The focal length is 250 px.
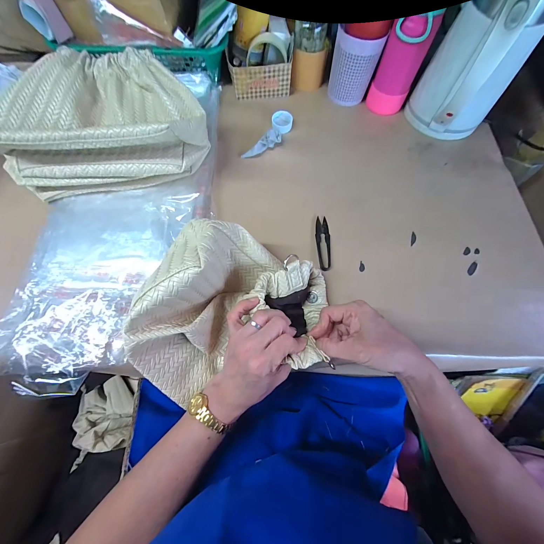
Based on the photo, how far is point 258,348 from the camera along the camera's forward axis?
26.9 centimetres

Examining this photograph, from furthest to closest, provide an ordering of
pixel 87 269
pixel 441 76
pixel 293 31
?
pixel 293 31 > pixel 441 76 > pixel 87 269

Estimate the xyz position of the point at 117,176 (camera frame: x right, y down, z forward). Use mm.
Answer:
(-248, -153, 394)

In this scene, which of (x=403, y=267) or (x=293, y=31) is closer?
(x=403, y=267)

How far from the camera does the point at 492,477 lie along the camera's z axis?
0.235 m

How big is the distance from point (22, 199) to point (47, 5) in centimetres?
35.7

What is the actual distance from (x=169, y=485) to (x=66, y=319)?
0.255 meters

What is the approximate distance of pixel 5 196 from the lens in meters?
0.472

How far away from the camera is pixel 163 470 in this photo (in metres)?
0.271

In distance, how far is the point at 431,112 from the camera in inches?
19.15

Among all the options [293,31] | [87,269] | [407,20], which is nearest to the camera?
[87,269]

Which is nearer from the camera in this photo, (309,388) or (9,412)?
(309,388)

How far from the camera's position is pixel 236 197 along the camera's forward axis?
43.9cm

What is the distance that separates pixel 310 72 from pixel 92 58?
0.415 metres

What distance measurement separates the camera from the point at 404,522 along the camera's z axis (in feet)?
0.712

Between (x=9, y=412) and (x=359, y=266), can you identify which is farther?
(x=9, y=412)

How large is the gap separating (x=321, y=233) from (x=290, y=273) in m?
0.136

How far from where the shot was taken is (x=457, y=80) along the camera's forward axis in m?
0.431

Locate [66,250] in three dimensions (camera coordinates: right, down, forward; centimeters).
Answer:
(-32.4, -3.4, 38.6)

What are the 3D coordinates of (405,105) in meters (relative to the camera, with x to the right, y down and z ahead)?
(0.293, -0.366, 0.539)

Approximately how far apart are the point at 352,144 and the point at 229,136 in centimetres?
25.0

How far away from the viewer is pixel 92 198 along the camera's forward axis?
1.403 ft

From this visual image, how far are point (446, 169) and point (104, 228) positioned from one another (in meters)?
0.632
